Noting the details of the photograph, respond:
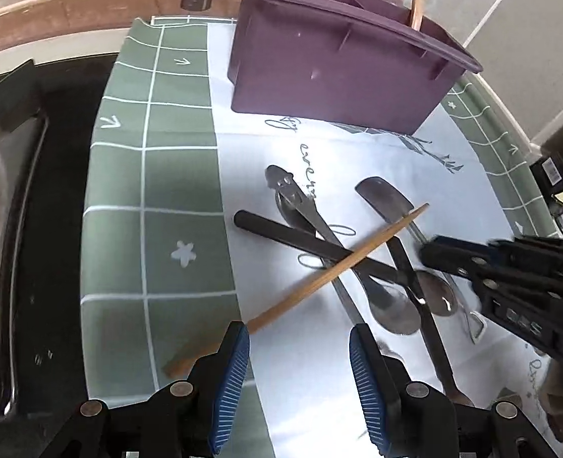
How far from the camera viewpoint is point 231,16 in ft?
0.940

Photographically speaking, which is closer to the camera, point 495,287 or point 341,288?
point 495,287

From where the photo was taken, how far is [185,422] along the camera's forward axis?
6.6 centimetres

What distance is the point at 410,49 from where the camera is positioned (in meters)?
0.185

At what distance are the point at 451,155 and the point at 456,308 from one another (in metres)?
0.175

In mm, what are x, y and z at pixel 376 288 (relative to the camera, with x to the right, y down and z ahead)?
(59, 37, 184)

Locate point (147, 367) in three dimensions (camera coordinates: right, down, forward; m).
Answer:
(-0.062, 0.062, 0.122)

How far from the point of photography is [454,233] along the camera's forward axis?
0.233 metres

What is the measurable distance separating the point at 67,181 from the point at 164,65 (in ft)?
0.457

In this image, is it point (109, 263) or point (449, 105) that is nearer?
point (109, 263)

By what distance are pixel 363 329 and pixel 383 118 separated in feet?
0.685

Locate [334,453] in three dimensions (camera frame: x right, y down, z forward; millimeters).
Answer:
(26, 115, 128)

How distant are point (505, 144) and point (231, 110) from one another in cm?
33.9

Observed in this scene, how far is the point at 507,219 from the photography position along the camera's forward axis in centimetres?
27.5

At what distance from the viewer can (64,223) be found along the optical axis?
142 millimetres

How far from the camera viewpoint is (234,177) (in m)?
0.193

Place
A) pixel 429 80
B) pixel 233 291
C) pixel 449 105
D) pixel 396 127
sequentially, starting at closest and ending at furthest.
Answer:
pixel 233 291, pixel 429 80, pixel 396 127, pixel 449 105

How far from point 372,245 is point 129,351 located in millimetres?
154

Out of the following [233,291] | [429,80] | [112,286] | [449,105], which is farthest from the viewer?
[449,105]

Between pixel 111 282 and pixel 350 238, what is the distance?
0.474 feet

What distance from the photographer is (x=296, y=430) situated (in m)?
0.130

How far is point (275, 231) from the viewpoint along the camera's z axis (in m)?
0.182
